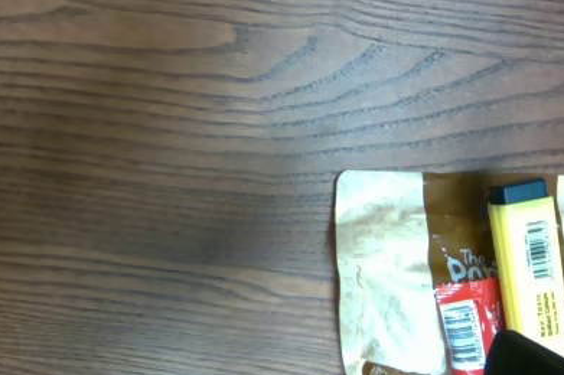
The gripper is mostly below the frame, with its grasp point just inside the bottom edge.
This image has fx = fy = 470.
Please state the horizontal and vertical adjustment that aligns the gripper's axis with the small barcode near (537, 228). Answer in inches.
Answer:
right: 5.4, down: 1.2
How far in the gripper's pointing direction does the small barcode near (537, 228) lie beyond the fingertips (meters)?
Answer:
0.104
